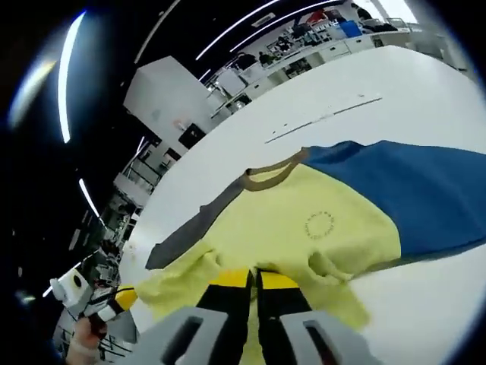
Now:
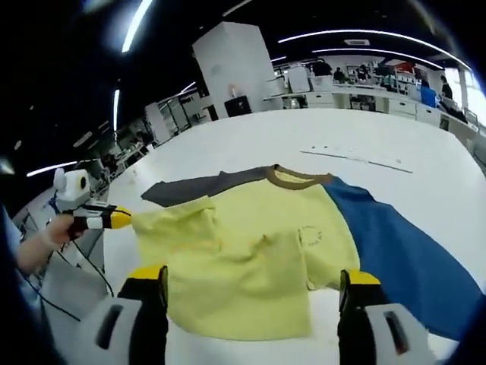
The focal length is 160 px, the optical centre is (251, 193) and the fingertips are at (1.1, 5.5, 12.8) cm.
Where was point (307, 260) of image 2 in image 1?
[330, 255]
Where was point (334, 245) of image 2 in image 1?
[351, 219]
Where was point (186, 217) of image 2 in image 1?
[188, 270]
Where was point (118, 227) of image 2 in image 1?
[129, 306]
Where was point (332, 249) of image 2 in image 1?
[352, 224]
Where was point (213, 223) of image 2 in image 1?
[217, 264]
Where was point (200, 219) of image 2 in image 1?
[203, 265]
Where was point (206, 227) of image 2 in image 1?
[212, 271]
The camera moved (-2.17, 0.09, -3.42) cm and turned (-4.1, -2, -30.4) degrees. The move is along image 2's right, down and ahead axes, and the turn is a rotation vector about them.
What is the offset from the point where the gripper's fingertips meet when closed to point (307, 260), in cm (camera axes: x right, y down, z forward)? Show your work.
Match in image 1: (330, 255)
Lens distortion: too large to triangulate
Depth by eye ≈ 15.7 cm
Right of the camera ≈ 6.1 cm
Down from the camera ≈ 7.3 cm
Offset = (right, down, depth) − fingertips = (6.1, 7.3, 15.7) − (1.1, 5.5, 12.8) = (5.0, 1.8, 2.9) cm
Between the fingers? no
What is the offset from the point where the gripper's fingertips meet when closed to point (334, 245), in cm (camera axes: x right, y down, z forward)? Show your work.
Match in image 1: (351, 219)
Lens distortion: too large to triangulate
Depth by eye ≈ 16.4 cm
Right of the camera ≈ 9.8 cm
Down from the camera ≈ 6.1 cm
Offset = (right, down, depth) − fingertips = (9.8, 6.1, 16.4) − (1.1, 5.5, 12.8) = (8.7, 0.6, 3.6) cm
Between the fingers? no
